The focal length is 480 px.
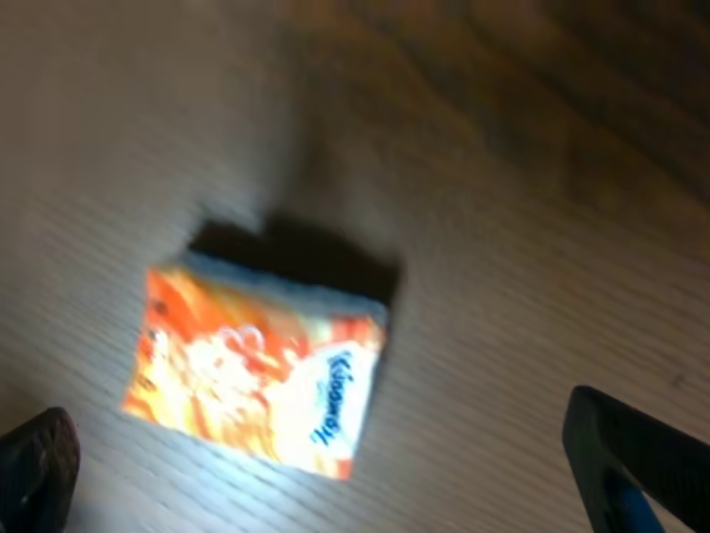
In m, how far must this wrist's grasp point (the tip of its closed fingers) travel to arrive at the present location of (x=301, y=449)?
0.06

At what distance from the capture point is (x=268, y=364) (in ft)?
0.45

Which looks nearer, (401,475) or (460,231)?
(460,231)

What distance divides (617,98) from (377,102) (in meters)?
0.07

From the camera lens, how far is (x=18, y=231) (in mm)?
157

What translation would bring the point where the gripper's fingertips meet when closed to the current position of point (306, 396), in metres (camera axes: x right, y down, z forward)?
(-0.005, 0.003, 0.045)

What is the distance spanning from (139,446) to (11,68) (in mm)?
141

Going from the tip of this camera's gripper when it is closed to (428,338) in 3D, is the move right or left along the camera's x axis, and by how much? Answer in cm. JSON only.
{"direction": "right", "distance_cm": 3.3}

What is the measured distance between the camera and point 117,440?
17.9 cm

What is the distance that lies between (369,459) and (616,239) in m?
0.11

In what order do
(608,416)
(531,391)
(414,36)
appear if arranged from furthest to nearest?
(531,391), (414,36), (608,416)

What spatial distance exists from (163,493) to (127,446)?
24 millimetres

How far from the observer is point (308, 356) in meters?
0.14

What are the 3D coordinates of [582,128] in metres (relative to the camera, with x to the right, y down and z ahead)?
(0.066, -0.040, 0.146)

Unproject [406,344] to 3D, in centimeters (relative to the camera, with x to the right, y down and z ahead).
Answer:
(1.7, 2.6, 16.4)

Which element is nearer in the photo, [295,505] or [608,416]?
[608,416]

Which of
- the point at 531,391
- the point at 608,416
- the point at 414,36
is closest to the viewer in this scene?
the point at 608,416

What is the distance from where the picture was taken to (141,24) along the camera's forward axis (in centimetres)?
14.0

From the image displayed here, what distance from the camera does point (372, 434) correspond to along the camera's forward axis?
0.17 metres

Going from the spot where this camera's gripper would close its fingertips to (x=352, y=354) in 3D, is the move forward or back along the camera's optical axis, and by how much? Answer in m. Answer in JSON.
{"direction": "forward", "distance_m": 0.043}

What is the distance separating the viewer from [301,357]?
0.14 m

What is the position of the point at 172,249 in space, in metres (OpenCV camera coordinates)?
(-0.062, -0.006, 0.157)

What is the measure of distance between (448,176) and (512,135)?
0.02 meters

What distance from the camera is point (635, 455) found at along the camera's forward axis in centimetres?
7.8

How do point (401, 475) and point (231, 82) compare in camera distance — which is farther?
point (401, 475)

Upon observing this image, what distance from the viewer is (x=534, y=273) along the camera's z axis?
0.16m

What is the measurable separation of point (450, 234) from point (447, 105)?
0.04 metres
